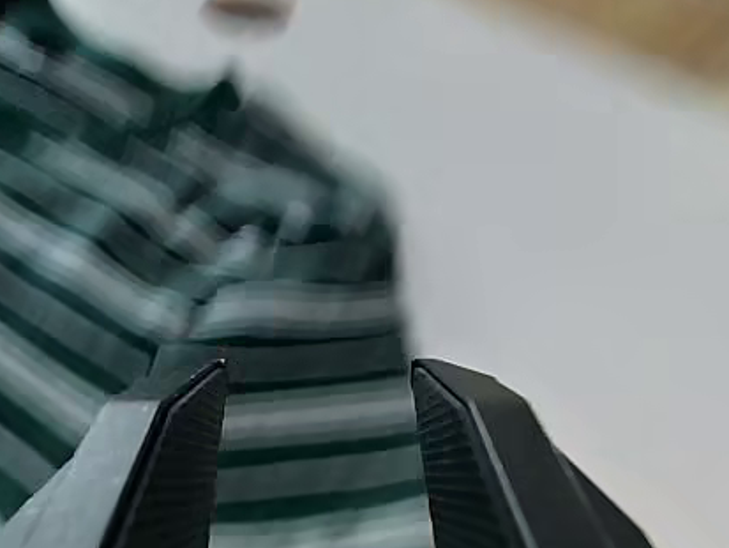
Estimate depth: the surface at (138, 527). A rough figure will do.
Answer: 6 cm.
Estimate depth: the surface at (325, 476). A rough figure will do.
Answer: 14 cm.
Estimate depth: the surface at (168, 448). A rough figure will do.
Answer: 7 cm.
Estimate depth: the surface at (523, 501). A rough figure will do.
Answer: 6 cm.
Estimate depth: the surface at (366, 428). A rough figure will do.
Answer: 15 cm.
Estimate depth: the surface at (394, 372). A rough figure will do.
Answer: 16 cm.
